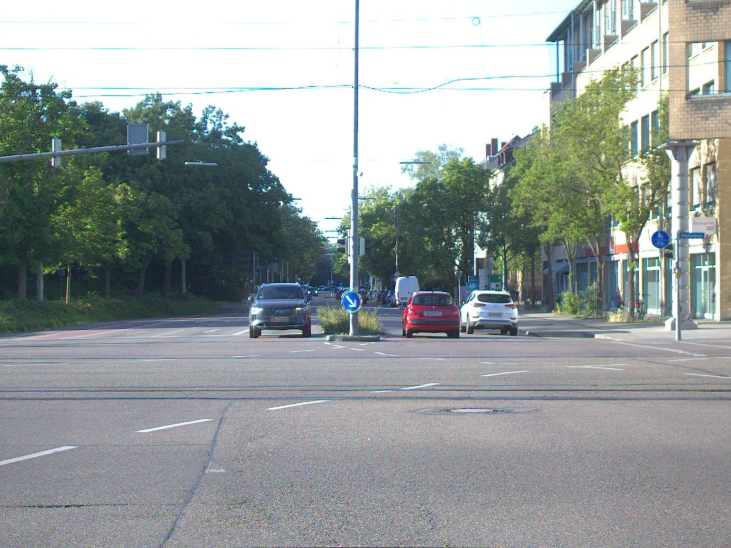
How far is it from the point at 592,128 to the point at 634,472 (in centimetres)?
5686

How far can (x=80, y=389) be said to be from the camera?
2082cm

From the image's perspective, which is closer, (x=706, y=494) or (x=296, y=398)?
(x=706, y=494)

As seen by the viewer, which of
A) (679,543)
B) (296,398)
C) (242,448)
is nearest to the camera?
(679,543)

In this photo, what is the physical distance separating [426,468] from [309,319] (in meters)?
37.8

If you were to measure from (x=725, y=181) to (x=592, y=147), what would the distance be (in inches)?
240

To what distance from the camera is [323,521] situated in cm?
932

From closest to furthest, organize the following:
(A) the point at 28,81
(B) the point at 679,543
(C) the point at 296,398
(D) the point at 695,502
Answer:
(B) the point at 679,543
(D) the point at 695,502
(C) the point at 296,398
(A) the point at 28,81

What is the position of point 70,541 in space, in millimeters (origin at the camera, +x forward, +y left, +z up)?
(8753, 1652, -1486)

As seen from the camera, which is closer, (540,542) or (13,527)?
(540,542)

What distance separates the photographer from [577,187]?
7634 cm

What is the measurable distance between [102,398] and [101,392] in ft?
3.16

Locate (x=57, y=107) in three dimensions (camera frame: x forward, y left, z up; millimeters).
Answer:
(68590, 13495, 7284)

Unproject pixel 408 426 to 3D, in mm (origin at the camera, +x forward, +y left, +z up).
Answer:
(15175, -412, -1468)

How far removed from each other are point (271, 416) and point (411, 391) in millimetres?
4183

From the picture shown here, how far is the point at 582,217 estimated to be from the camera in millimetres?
76803

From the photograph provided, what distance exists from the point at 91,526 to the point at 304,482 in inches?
84.7

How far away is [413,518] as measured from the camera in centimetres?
941

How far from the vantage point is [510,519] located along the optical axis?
30.5ft

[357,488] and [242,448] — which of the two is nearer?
[357,488]

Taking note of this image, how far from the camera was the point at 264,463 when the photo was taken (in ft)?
40.1

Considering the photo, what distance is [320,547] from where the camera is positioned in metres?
8.38

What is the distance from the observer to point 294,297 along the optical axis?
49.1 metres
